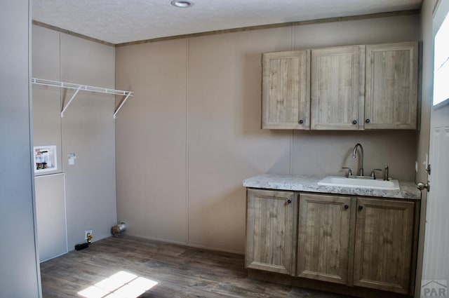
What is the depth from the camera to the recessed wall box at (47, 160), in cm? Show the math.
Edges: (44, 145), (44, 172)
True size across the line of sight ≈ 27.6 cm
Apparent size = 172 − 145 = 27 px
Focal length ≈ 330 px
Depth = focal length × true size ÷ apparent size = 330 × 27.6 ÷ 27 = 337.3 cm
